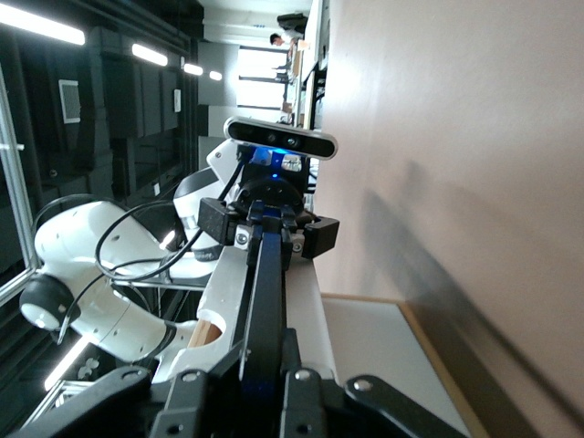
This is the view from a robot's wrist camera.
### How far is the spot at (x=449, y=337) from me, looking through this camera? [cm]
29.4cm.

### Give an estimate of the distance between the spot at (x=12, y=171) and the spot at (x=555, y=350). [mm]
1625mm.

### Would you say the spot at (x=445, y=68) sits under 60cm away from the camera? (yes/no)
Yes.

